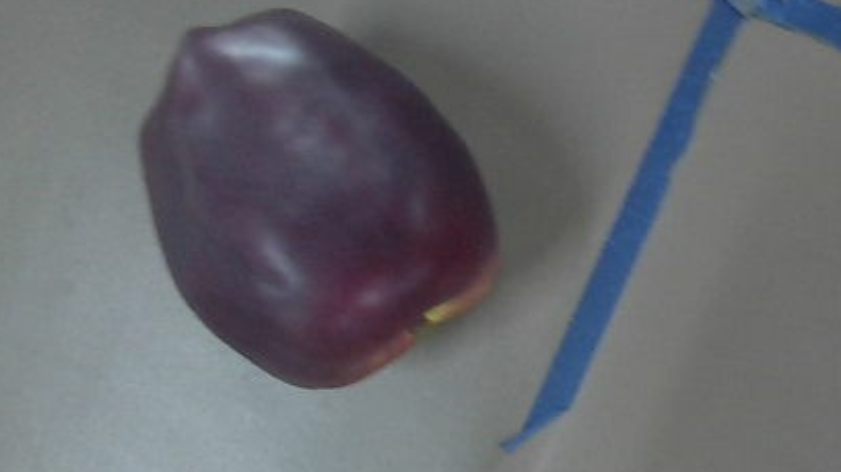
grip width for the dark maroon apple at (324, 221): 0.077 m
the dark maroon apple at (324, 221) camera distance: 0.223 m
